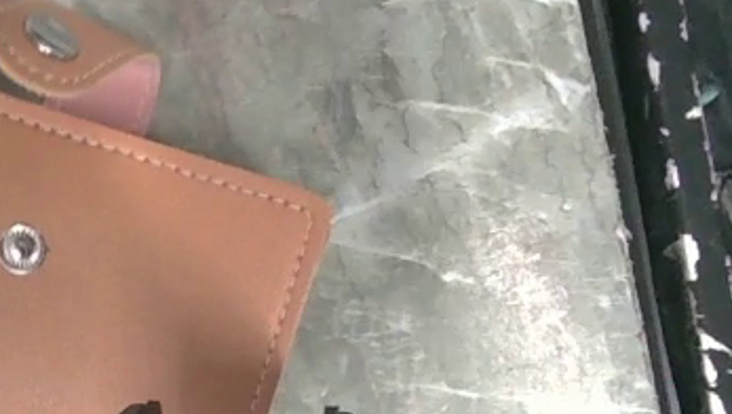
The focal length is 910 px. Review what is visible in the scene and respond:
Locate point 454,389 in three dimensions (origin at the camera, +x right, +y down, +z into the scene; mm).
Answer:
(19, 40, 198)

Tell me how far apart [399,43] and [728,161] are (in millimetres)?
76

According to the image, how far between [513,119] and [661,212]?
0.126ft

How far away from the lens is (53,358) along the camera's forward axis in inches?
6.50

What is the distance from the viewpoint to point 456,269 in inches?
7.80

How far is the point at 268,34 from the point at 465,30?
0.134 ft

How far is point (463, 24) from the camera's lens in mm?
198

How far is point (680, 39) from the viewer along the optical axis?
0.204 metres

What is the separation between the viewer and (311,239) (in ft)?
0.563

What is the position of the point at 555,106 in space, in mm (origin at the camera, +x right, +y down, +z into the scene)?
(40, -20, 201)

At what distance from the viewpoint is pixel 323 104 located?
0.634ft

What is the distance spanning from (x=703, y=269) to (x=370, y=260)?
7.3 centimetres

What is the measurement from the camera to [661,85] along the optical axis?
8.01 inches

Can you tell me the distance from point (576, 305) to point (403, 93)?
0.059m

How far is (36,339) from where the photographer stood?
16.5cm

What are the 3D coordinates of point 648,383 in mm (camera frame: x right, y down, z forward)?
(62, 39, 205)

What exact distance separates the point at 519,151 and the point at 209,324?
0.077m

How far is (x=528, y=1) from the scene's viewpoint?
20.0 cm
